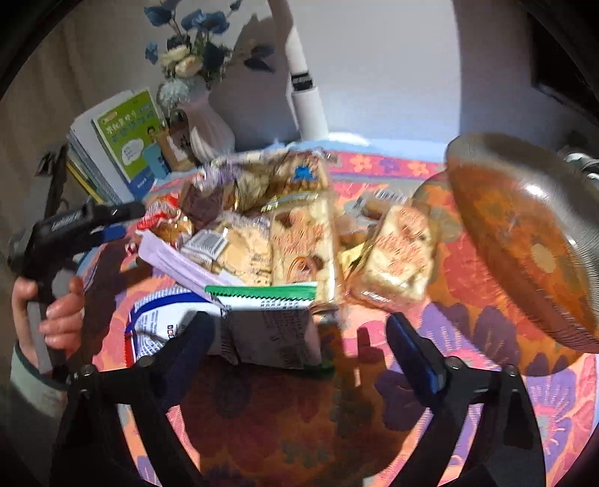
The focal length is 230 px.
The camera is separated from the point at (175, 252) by 14.5 centimetres.
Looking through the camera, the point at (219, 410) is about 13.2 centimetres away.
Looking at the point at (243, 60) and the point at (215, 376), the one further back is the point at (243, 60).
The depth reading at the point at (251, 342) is 13.5 centimetres.
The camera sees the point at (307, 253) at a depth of 15.4 centimetres.
